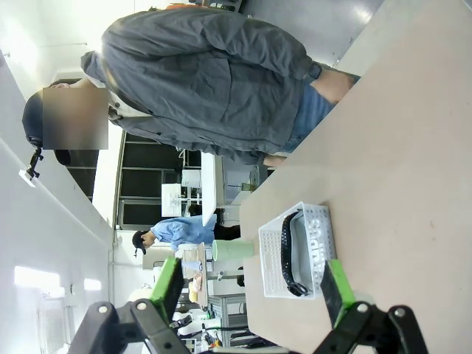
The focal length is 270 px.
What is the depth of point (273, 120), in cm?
72.0
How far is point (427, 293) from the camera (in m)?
0.300
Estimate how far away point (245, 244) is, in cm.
107.2
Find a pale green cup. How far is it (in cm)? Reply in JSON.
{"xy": [237, 248], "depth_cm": 104.9}
